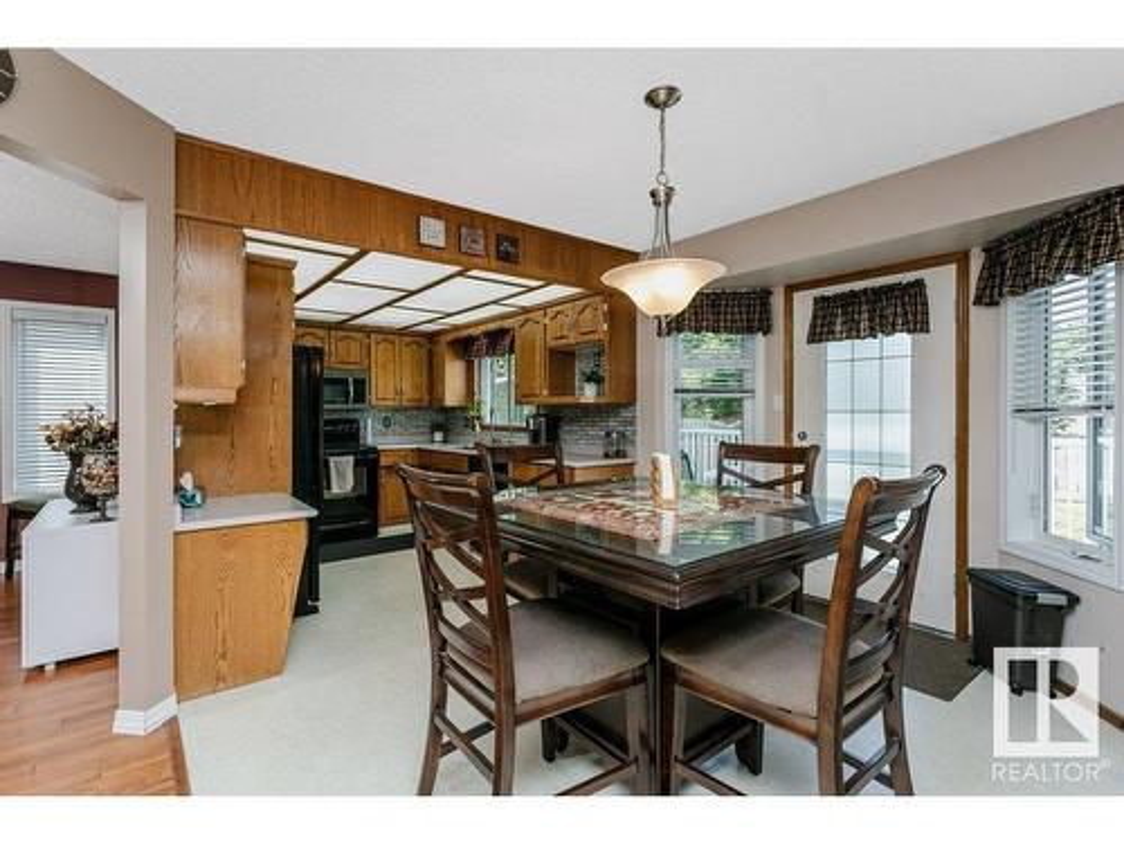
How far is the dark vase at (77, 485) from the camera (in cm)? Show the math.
Endpoints: (68, 451), (86, 512)
Physical span ≈ 34.6 cm
Apparent span = sqrt((86 - 68)^2 + (512 - 451)^2) = 64 px
Focal length ≈ 560 px
Depth = focal length * physical span / apparent span = 560 * 34.6 / 64 = 302.8 cm
